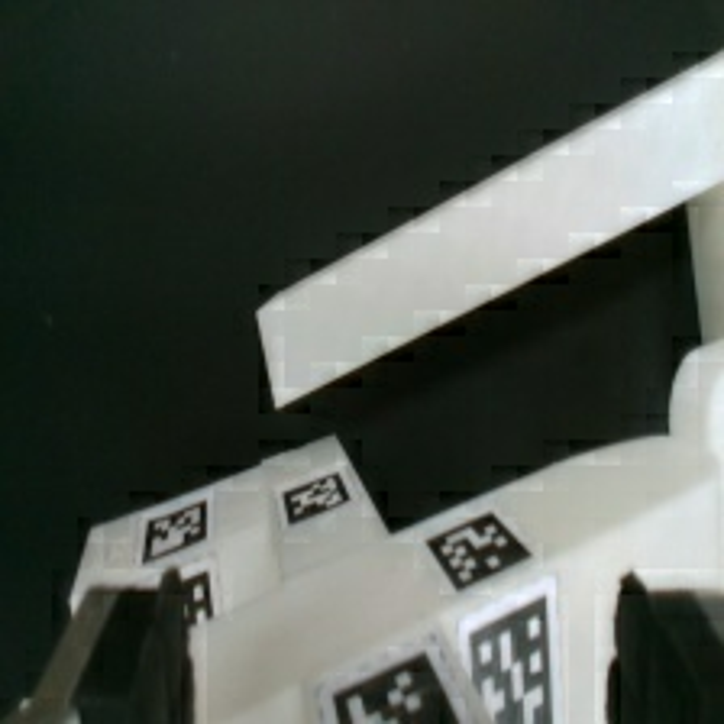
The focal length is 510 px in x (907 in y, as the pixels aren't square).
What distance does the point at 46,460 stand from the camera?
0.21 m

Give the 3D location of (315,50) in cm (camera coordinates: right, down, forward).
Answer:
(-1.9, -6.3, 18.8)

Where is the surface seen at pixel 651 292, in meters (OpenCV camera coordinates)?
(0.103, -0.013, 0.186)

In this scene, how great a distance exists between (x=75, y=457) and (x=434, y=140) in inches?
6.39

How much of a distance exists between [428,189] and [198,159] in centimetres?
8.7

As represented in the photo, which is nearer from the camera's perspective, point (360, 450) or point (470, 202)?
point (470, 202)

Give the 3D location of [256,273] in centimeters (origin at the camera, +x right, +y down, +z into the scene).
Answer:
(-4.3, -1.8, 19.8)

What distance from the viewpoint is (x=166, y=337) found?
0.20 metres

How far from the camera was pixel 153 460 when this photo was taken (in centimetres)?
20.9

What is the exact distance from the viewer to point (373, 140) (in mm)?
189

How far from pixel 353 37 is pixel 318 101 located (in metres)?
0.02

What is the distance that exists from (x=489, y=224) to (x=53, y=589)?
0.20 meters

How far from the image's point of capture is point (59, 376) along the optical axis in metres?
0.21

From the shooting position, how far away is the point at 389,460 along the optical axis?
0.20 metres

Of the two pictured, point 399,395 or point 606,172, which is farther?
point 399,395

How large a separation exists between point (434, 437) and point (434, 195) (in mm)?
53

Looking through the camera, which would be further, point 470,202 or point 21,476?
point 21,476

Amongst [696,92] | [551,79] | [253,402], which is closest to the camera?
[696,92]

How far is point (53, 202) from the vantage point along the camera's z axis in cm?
20.1

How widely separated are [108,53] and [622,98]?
7.41 inches

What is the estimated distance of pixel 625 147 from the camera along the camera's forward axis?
153mm

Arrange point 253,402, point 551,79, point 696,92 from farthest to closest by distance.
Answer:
point 253,402, point 551,79, point 696,92

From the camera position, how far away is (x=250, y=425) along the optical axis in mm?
205
